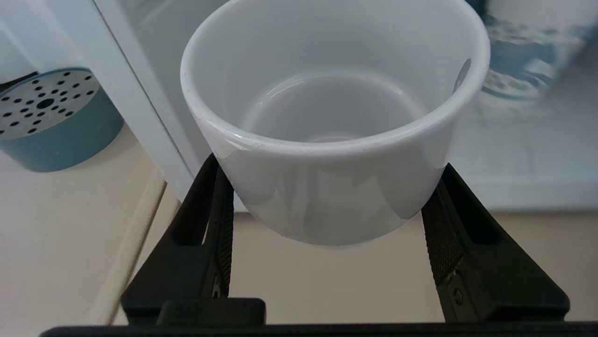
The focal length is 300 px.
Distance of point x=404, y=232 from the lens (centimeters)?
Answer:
23.8 cm, roughly.
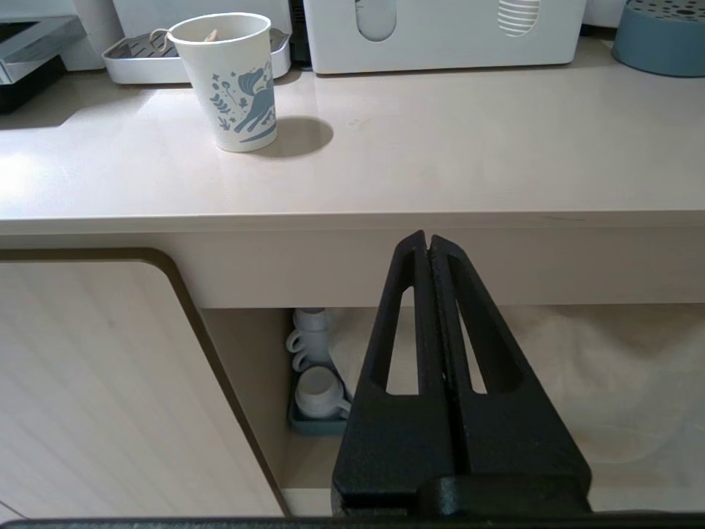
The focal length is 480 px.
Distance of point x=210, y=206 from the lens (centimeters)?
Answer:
35.5 cm, roughly.
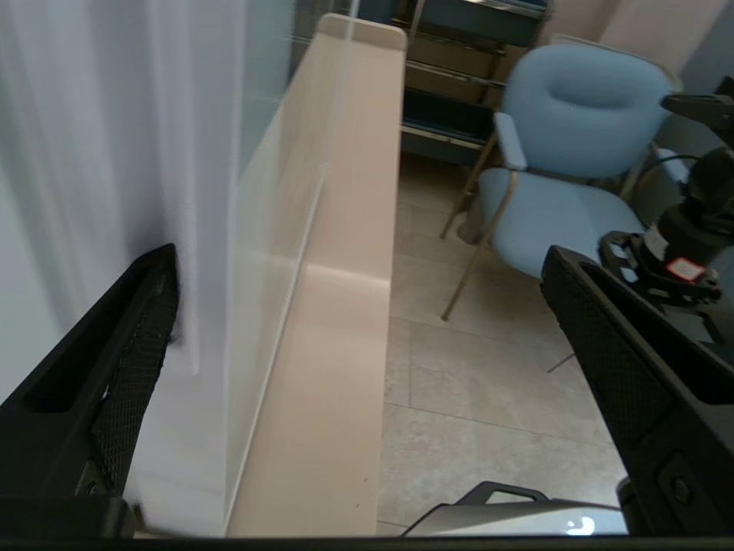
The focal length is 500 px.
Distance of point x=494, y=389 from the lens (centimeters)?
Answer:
160.0 cm, roughly.
